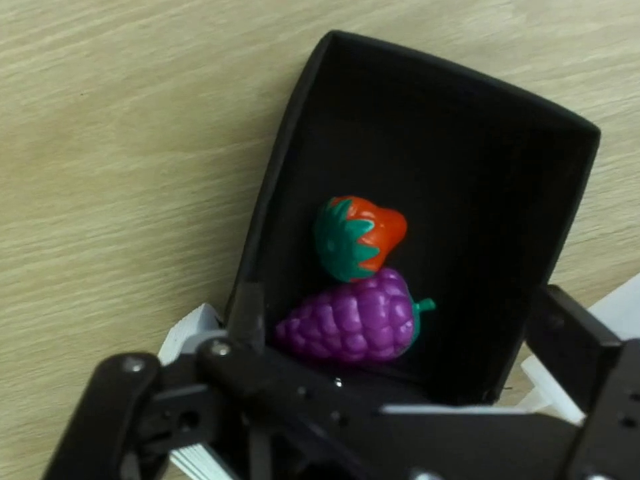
the point at [267, 185] further than 14 centimetres from cam
1. No
2. Yes
2.
depth of the point at [205, 301]
1. 56.2 centimetres
2. 28.4 centimetres
2.
Need depth of the point at [63, 173] from the camera.
1. 26.1 centimetres
2. 17.1 centimetres
1.
Next, the distance between the point at [493, 145] and the point at [63, 173].
1. 16.7 centimetres
2. 23.9 centimetres
3. 34.1 centimetres
4. 11.7 centimetres
2.
Which of the point at [493, 145] and the point at [514, 107] is the camera farther from?
1. the point at [493, 145]
2. the point at [514, 107]
1.
camera to the point at [127, 255] distance pls
1. 27.4 centimetres
2. 15.4 centimetres
3. 8.6 centimetres
1.
